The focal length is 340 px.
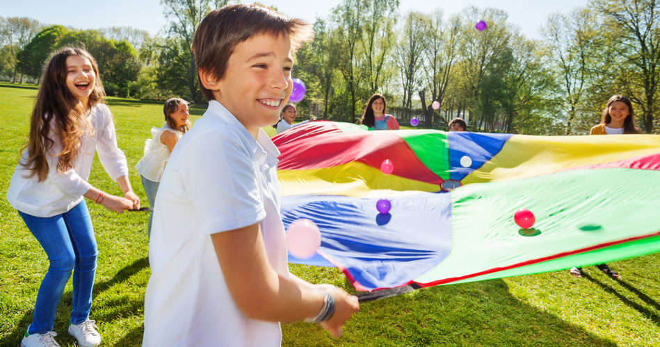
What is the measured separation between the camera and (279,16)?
100 centimetres

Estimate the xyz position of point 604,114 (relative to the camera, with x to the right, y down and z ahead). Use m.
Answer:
(4.04, -0.87, 5.05)

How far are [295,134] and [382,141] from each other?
1.40 metres

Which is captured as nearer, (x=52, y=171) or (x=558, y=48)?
(x=52, y=171)

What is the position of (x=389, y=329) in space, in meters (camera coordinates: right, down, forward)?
(0.54, 1.41, 3.09)

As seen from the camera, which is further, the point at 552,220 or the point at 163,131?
the point at 163,131

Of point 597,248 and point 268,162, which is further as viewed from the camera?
point 597,248

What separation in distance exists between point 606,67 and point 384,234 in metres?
21.9

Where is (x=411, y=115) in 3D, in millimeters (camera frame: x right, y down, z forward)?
(9056, -6463, 38125)

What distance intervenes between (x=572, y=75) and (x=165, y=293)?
28.9 metres

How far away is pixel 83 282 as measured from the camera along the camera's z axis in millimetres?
2568

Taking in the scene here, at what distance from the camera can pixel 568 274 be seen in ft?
14.1

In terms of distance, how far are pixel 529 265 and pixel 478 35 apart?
33836 millimetres

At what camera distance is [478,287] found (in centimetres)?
389

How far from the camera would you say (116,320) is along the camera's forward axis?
303 cm

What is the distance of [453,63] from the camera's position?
35.8 m

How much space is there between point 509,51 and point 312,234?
33622 millimetres

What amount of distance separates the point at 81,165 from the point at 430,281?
2.53 meters

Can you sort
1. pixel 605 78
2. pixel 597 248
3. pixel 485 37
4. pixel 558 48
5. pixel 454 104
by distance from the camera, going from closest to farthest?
1. pixel 597 248
2. pixel 605 78
3. pixel 558 48
4. pixel 485 37
5. pixel 454 104

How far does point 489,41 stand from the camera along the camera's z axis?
3045cm

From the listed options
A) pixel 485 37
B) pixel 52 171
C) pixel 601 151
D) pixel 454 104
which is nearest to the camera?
pixel 52 171

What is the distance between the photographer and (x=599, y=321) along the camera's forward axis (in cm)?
327

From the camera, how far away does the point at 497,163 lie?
3.87m
